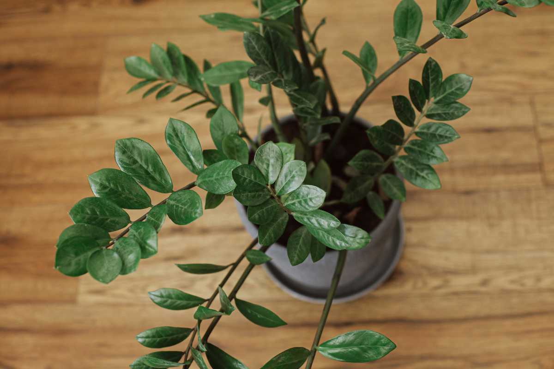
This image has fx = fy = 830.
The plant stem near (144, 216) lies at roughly 73 cm from the camera.
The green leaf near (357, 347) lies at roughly 75 cm from the camera.
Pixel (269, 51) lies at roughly 81 cm from the camera.
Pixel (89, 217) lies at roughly 70 cm from the camera.
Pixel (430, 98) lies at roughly 84 cm from the camera.
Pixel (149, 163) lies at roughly 73 cm from the camera.
